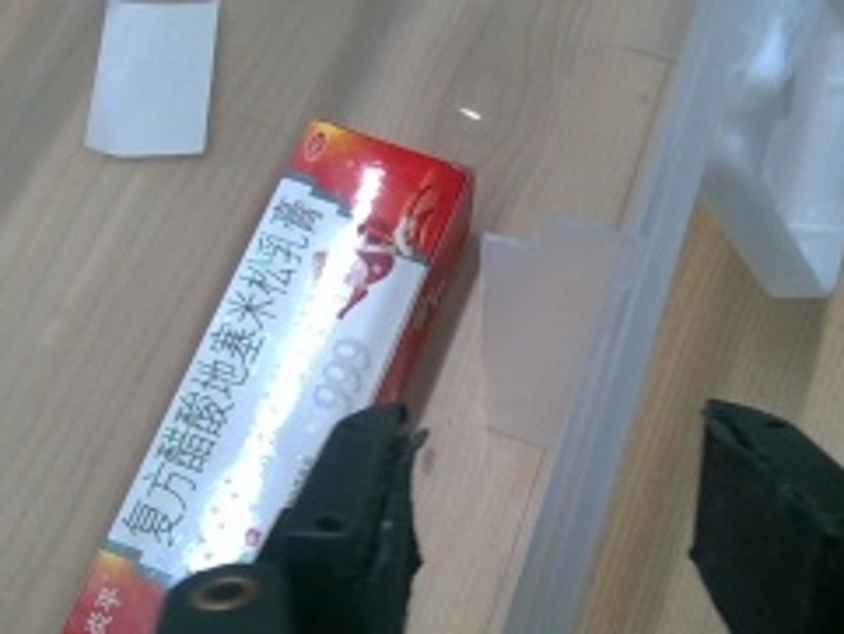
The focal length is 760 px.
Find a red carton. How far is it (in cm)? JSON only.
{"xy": [309, 348], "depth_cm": 16.6}
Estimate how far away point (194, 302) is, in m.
0.198
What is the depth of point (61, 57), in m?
0.219
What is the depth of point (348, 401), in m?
0.164
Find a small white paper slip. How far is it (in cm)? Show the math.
Location: (152, 71)
Edges: (99, 72), (207, 82)
Apparent span = √((207 - 99)² + (82 - 72)²) = 108 px
True span ≈ 3.1 cm
Depth = focal length · true span / apparent span = 760 · 3.1 / 108 = 21.8 cm
